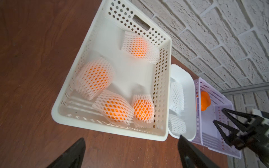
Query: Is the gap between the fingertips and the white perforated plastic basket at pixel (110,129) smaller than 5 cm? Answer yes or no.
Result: no
